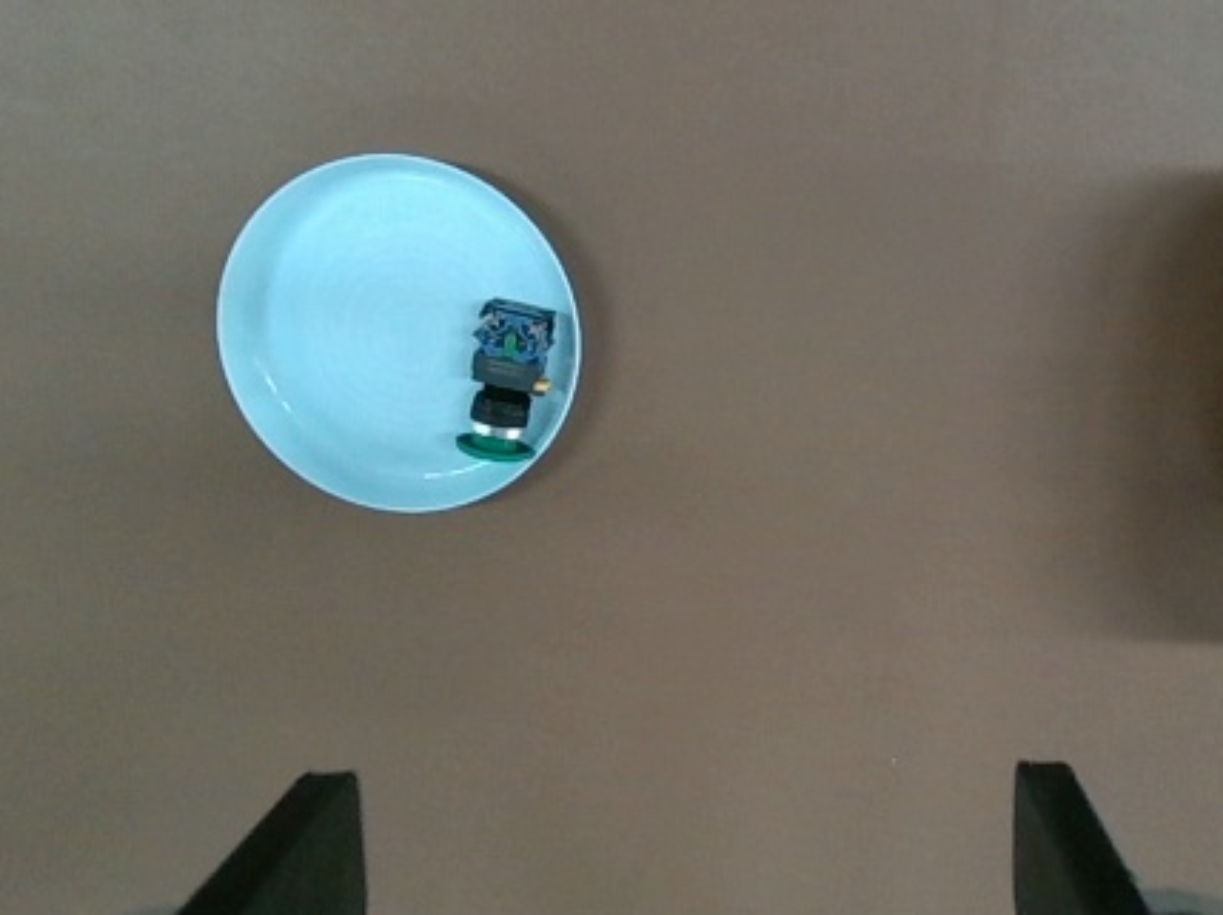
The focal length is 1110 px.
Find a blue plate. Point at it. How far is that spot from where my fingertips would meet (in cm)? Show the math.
Where the fingertips would meet: pixel (695, 786), depth ≈ 16.4 cm
Blue plate: pixel (360, 277), depth ≈ 56.6 cm
Forward = object depth − fingertip depth = 56.6 − 16.4 = 40.2 cm
Right of the fingertips ≈ -19.7 cm
Down from the fingertips ≈ -10.9 cm
Total distance = √(forward² + right² + down²) = √(40.2² + (-19.7)² + (-10.9)²) = 46.1 cm
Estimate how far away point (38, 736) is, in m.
0.63
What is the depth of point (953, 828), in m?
0.64
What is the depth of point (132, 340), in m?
0.58
